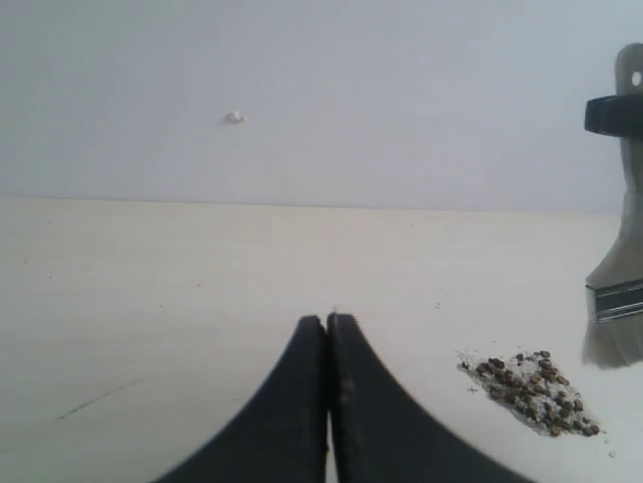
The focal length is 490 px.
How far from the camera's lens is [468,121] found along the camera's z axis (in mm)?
779

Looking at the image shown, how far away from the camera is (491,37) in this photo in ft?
2.344

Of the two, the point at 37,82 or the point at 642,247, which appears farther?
the point at 37,82

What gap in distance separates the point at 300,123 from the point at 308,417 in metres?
0.630

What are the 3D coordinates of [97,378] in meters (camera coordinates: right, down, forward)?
(-0.163, 0.118, 0.368)

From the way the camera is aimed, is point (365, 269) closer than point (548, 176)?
Yes

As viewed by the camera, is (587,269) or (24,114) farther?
(587,269)

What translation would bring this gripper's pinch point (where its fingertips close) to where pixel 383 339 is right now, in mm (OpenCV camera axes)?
(59, 83, 352)

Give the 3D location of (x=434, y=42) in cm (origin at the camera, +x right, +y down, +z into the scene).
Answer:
(15.9, -24.4, 69.0)

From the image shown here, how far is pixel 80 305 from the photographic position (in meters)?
0.445

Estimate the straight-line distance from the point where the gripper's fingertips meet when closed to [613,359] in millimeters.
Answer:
215

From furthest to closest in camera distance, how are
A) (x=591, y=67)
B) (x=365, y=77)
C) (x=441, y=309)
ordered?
(x=591, y=67) → (x=365, y=77) → (x=441, y=309)

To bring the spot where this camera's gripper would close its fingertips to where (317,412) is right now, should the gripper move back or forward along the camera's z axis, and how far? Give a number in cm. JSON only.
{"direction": "back", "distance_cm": 4.1}

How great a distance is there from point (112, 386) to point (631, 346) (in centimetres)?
33.6

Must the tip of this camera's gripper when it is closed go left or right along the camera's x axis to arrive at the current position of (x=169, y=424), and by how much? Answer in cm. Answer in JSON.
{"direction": "left", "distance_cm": 10.5}

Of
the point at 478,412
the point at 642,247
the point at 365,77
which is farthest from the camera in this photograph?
the point at 365,77

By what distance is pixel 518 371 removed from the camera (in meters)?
0.454

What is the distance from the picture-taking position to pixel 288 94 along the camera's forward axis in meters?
0.655

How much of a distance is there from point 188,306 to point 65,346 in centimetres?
10.9

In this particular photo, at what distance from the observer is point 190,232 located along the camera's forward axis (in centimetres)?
61.0

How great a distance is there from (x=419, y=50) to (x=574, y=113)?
323mm

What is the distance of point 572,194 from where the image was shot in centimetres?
92.2

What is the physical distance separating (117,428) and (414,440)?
1.056ft

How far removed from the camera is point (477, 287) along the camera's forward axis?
1.971 feet

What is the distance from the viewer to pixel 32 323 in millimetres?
411

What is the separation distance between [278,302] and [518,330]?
25.2 cm

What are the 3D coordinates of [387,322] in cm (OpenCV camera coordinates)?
(6.8, 10.4, 50.0)
